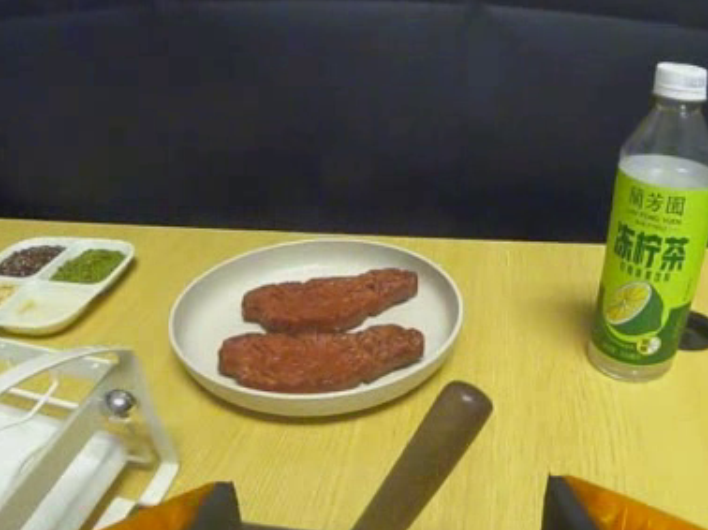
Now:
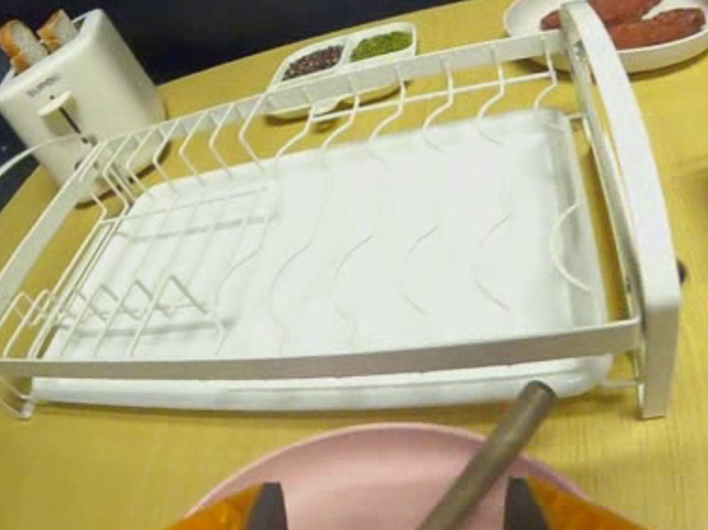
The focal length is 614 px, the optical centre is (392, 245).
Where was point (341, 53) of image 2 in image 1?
[53, 260]
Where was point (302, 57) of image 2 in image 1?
[28, 247]
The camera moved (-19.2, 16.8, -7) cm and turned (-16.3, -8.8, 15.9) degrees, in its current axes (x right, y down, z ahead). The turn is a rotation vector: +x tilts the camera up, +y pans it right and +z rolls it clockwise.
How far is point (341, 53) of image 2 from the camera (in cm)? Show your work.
Same point in image 1: (53, 260)
Lens distortion: too large to triangulate
Depth ~ 61.3 cm
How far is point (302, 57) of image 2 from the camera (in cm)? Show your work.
Same point in image 1: (28, 247)
Lens distortion: too large to triangulate
Depth ~ 64.4 cm
